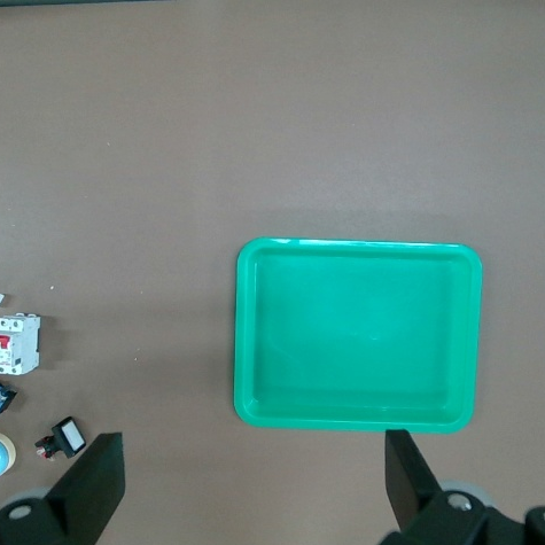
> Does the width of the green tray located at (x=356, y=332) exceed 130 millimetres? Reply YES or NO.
YES.
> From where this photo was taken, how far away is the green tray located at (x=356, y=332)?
The depth is 63.3 centimetres.
